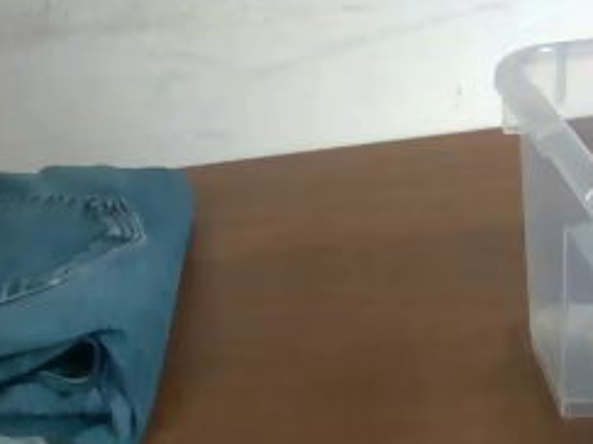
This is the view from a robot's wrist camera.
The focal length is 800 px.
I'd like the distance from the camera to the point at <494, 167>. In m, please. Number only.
0.57
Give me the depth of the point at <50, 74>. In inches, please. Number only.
23
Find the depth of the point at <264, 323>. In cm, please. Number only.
43
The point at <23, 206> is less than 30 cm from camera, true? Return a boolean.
false
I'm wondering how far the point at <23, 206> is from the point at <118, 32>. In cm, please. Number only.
17
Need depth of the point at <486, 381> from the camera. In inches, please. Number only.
15
